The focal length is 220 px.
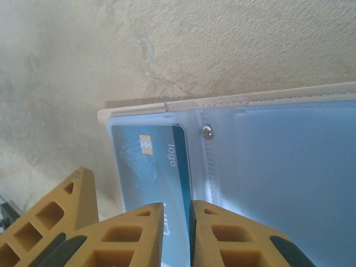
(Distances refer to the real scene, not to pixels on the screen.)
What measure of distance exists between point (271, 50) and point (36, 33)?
0.200 m

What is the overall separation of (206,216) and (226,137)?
0.117 feet

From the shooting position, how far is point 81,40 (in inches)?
6.01

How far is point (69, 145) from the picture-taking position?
0.202m

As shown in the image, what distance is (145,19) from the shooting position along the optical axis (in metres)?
0.114

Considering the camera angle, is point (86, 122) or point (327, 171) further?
point (86, 122)

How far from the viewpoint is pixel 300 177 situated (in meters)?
0.080

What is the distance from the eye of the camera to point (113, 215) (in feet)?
0.594

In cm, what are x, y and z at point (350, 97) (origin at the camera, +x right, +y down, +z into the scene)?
(5.6, -1.1, 6.9)

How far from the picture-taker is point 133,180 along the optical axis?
134 mm

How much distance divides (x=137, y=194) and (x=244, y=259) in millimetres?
87

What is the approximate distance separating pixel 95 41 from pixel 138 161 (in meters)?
0.084

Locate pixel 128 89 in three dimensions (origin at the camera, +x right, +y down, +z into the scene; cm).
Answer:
(-3.0, -2.6, 13.4)

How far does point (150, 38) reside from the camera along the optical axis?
11.4cm

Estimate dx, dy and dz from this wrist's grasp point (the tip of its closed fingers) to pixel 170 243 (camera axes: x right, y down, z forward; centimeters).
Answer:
(-0.5, 3.0, 3.1)

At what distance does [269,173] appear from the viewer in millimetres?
87

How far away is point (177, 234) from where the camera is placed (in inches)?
4.80

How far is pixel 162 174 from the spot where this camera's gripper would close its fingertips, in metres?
0.028

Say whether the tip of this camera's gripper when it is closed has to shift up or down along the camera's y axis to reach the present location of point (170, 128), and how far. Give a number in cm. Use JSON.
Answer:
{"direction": "up", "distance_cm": 3.6}

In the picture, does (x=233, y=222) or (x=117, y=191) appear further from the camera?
(x=117, y=191)

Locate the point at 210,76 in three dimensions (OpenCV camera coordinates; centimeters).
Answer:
(1.5, -2.5, 9.9)

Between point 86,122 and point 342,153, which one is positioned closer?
point 342,153

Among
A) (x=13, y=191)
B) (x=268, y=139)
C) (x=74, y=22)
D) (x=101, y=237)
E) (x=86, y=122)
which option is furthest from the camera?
(x=13, y=191)

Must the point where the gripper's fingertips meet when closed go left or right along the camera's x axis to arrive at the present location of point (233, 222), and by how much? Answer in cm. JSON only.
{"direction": "right", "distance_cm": 1.8}

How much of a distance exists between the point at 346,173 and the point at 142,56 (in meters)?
0.106

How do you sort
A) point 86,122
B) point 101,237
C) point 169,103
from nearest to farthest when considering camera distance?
point 101,237 < point 169,103 < point 86,122

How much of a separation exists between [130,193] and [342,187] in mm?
110
